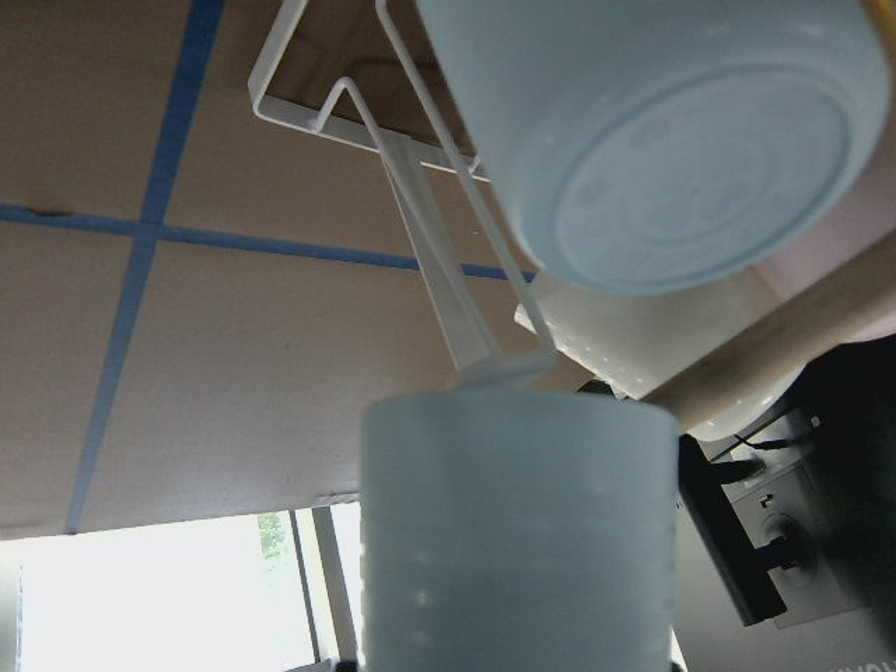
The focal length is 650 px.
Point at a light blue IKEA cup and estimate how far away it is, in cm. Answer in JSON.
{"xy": [518, 510], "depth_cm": 9.8}
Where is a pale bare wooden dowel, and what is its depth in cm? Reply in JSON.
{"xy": [857, 294], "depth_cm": 12.8}
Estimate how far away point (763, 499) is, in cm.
61.8
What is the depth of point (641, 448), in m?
0.107
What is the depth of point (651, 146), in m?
0.089
